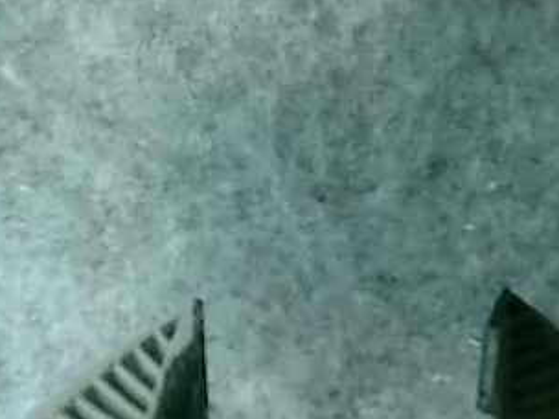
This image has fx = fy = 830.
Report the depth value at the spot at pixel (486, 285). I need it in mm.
133 millimeters.

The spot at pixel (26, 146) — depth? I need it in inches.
5.2 inches.

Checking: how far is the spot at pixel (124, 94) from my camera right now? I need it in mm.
130 millimeters.

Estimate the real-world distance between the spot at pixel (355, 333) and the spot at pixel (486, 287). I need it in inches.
0.9 inches.

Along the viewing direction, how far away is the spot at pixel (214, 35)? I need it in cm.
12.8 centimeters.

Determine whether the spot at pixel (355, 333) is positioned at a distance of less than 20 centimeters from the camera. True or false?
True.

